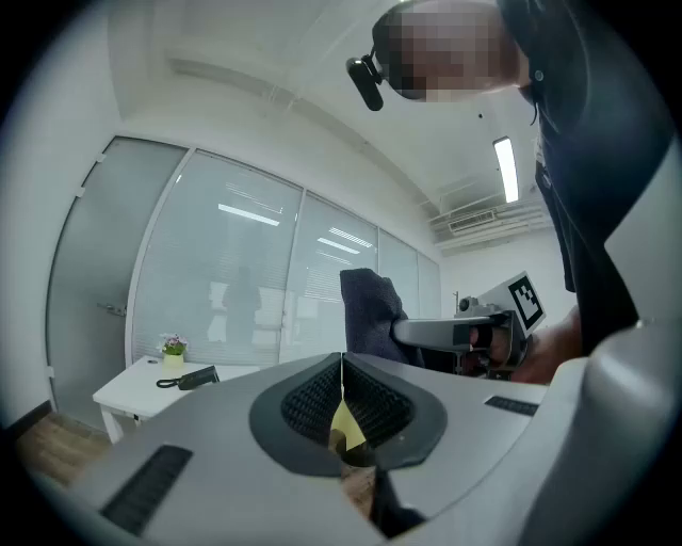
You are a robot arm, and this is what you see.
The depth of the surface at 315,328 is 4 ft.
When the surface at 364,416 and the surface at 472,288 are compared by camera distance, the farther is the surface at 472,288.
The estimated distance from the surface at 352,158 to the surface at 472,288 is 10 ft.
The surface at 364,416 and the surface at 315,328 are 4 ft apart.
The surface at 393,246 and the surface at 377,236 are 1 ft apart.
